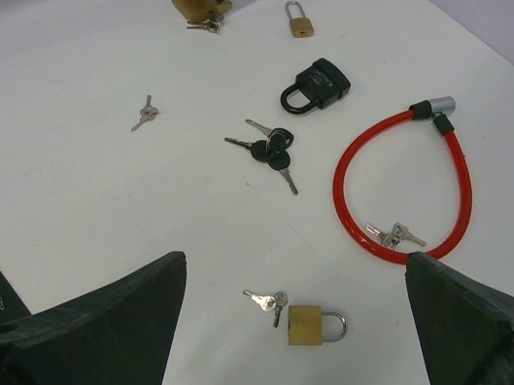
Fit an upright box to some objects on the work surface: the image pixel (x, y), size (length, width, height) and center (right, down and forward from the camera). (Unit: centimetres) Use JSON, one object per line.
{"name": "black padlock", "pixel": [323, 84], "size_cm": [8.0, 5.6, 2.8], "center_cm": [7.1, -12.5, 48.2]}

